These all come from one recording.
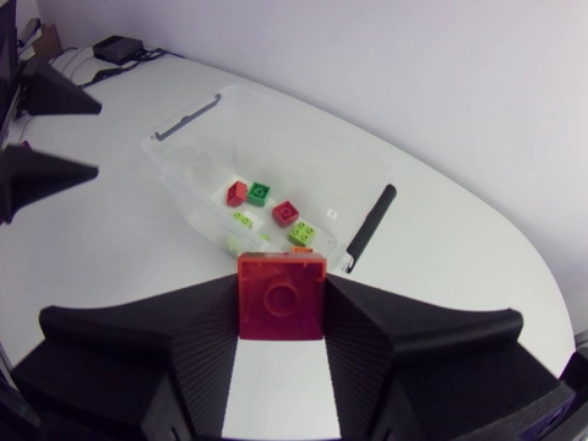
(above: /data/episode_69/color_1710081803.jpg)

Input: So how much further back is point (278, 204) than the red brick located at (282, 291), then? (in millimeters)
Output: 389
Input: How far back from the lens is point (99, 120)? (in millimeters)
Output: 562
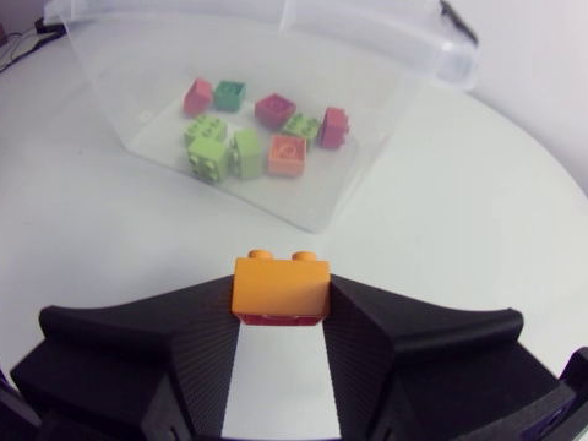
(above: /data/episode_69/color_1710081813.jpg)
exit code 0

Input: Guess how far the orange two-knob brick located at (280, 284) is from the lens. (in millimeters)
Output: 93
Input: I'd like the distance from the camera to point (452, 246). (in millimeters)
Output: 241
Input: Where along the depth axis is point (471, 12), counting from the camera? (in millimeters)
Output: 316
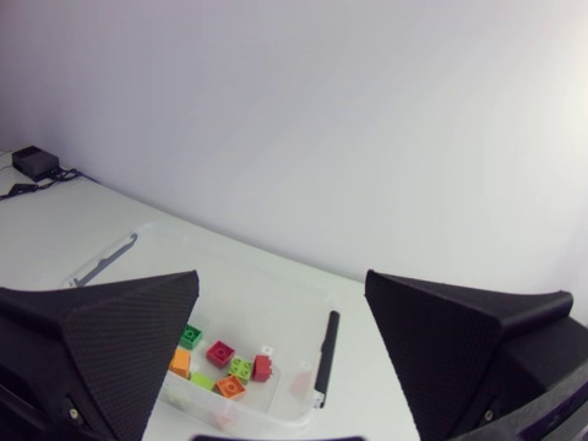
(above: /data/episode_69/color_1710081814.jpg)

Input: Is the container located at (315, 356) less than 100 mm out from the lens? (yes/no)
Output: No.
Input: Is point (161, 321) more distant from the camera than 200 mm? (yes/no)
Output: No.
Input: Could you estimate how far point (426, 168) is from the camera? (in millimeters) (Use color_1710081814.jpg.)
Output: 515
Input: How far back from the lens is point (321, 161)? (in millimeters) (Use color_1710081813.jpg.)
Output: 147
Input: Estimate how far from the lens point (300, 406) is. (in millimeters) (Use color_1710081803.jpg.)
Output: 316
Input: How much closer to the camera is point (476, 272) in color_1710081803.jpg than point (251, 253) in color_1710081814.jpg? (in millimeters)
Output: 195
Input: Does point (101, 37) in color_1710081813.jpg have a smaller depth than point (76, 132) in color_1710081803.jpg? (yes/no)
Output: Yes.
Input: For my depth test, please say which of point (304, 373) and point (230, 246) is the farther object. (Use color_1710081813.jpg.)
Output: point (230, 246)
